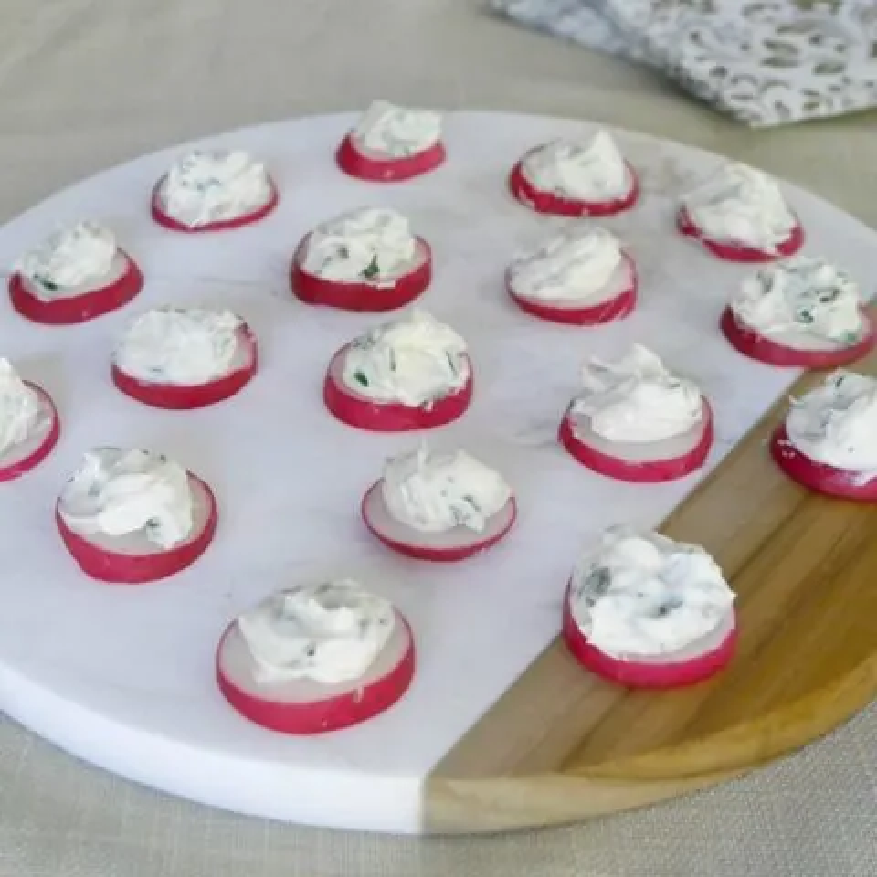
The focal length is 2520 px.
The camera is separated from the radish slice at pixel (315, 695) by 411 mm.
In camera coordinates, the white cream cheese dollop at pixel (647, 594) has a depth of 423 mm.
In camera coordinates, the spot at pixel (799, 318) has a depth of 505 mm.
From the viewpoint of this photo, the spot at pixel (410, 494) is 448 mm away.
